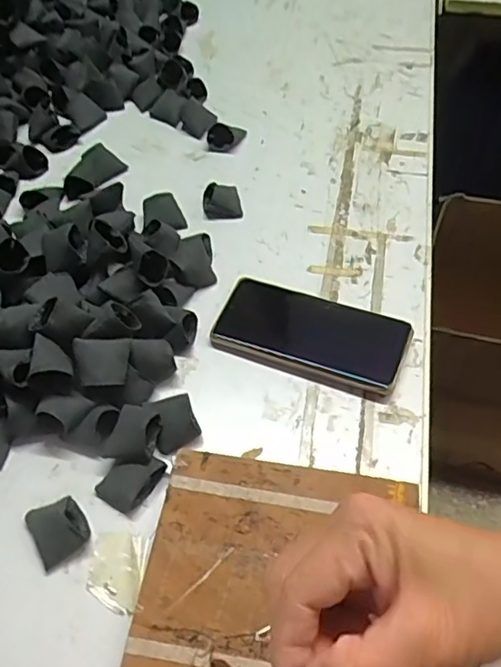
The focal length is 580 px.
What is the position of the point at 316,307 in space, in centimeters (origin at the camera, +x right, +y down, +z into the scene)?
(6.0, -2.4, 52.3)

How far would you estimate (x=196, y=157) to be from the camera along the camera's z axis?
0.668m

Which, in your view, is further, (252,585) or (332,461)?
(332,461)

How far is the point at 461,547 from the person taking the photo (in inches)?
8.20

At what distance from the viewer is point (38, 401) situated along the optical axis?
43.8cm

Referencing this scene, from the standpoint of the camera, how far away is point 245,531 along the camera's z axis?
39.4 centimetres

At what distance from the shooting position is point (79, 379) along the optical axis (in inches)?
17.47

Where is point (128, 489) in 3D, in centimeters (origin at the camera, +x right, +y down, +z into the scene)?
(-8.9, 11.4, 41.9)

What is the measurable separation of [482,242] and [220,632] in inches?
37.79

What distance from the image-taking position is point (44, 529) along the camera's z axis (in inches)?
15.85

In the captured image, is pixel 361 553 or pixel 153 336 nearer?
pixel 361 553

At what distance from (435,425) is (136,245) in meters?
0.772

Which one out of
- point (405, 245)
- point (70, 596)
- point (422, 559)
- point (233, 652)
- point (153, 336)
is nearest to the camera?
point (422, 559)

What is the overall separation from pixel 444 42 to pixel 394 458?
2.569ft

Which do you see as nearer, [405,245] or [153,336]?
[153,336]

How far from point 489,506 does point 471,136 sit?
0.767 meters

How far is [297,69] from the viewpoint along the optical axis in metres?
0.765

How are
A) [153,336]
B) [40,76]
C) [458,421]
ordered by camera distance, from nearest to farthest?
[153,336] → [40,76] → [458,421]

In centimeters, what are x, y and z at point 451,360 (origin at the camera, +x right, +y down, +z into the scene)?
(33.1, 4.5, 94.3)

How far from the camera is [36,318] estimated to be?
455 mm

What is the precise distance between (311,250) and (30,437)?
308 millimetres

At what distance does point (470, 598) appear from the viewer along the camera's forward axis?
0.193 m

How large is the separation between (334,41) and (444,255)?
0.502 metres
